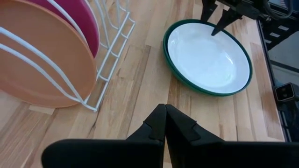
depth of the green plate at 246,83
I need it in centimeters. No need to be exact. Digits only.

38

How far back from the lens is the point at 3,60? I need it in centimeters. No need to be exact. Digits only.

25

Is it the point at 53,108 or the point at 61,13 that's farther from the camera?

point at 53,108

Find the distance between the point at 98,32 and the camera. I need it in centimeters. No need to be exact. Digits only.

26

Who's closer to the camera, the point at 116,124 or the point at 125,7?

point at 116,124

I'd like to know the distance between the green plate at 246,83 and the point at 53,108. I need it in centimeters. No need to be exact. Digits only.

44

Tell me how far into the scene the point at 93,62 sits, measured from the camera. I need it in centimeters. No need to be exact. Digits only.

24

